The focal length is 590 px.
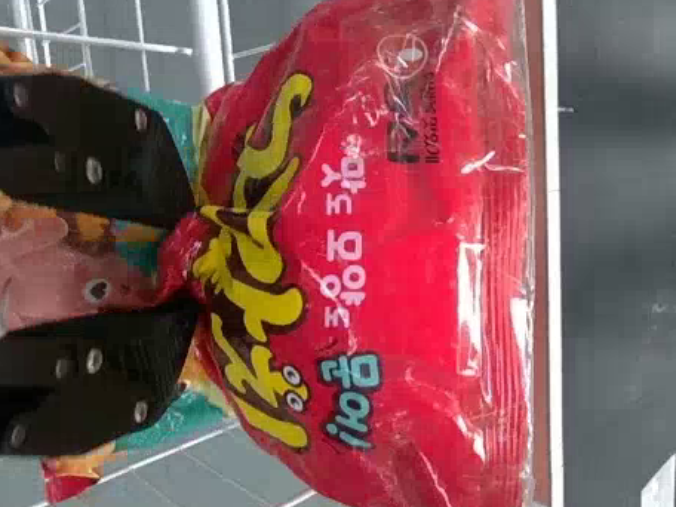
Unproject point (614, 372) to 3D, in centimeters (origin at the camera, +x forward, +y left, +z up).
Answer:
(287.9, -142.6, -61.8)

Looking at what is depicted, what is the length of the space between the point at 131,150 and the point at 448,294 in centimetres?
8.6

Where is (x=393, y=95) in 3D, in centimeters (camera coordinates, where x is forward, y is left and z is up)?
(14.6, -1.4, 3.9)

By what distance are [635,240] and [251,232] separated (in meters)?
3.190

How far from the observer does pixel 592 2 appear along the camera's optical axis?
2.453 m

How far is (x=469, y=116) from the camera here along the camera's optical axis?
14.3 cm

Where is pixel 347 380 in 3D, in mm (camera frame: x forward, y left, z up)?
(147, -3, -32)

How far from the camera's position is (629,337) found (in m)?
2.954

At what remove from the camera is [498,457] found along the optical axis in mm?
144

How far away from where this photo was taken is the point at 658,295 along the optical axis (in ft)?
10.364

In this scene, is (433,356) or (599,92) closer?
(433,356)

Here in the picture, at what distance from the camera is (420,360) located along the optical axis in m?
0.141

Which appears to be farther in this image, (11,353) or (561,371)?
(561,371)

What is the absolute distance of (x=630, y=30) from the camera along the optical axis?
272.2 centimetres

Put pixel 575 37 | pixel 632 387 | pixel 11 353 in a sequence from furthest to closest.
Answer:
pixel 632 387, pixel 575 37, pixel 11 353

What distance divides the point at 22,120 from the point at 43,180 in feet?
0.042

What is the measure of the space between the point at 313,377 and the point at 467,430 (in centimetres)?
4.1

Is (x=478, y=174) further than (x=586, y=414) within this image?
No

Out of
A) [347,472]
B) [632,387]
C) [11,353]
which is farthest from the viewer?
[632,387]

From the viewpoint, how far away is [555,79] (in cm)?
229.6

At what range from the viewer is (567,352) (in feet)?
8.321

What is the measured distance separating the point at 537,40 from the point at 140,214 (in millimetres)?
2346

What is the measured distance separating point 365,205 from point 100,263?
0.261 feet
